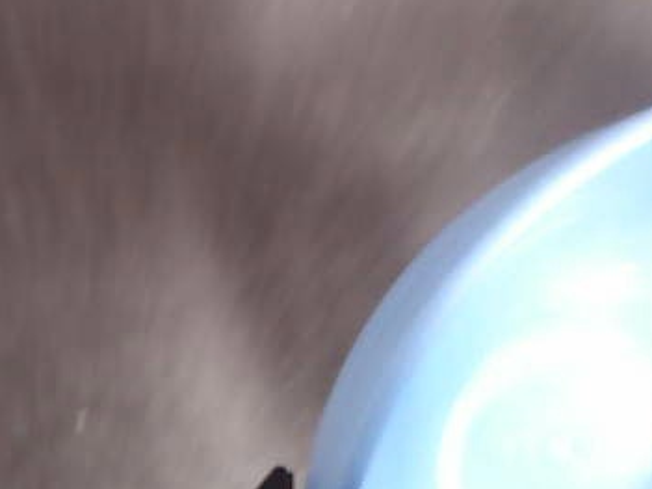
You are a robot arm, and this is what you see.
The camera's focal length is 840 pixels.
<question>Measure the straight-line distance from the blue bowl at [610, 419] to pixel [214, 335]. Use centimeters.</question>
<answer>9.3 centimetres</answer>
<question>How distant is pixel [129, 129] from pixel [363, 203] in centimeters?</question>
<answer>6.0 centimetres</answer>
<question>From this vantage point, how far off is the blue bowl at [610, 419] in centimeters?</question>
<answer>15.5 centimetres</answer>
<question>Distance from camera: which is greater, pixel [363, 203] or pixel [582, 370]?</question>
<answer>pixel [363, 203]</answer>
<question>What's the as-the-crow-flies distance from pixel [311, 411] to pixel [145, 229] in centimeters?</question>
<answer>6.0 centimetres</answer>
